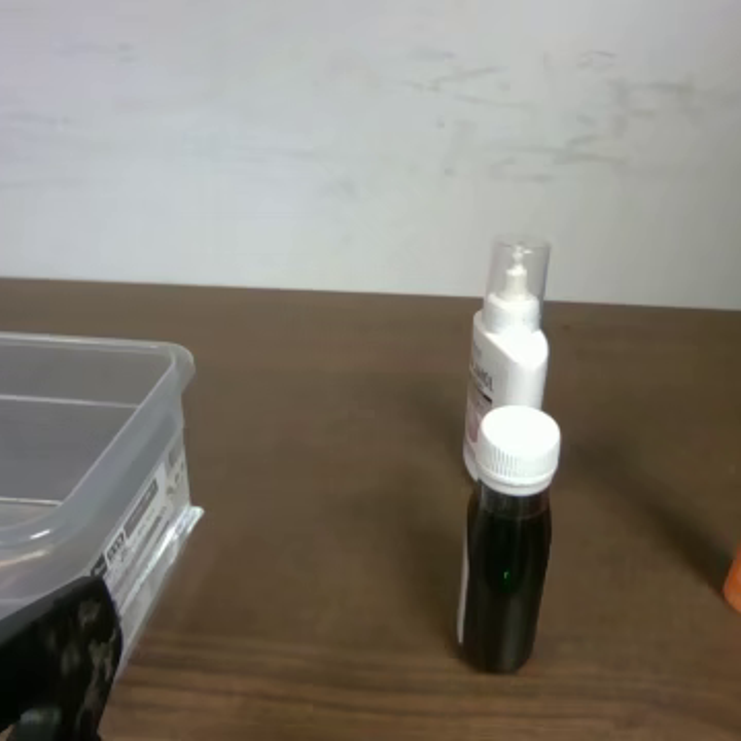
Measured across, the dark bottle at [507, 556] comes to 3.1 centimetres.
Between the white bottle at [511, 348] and the dark bottle at [507, 556], the distance is 12.0 centimetres.
Comparing how far the white bottle at [511, 348] and the dark bottle at [507, 556] are from the camera, the nearer is the dark bottle.
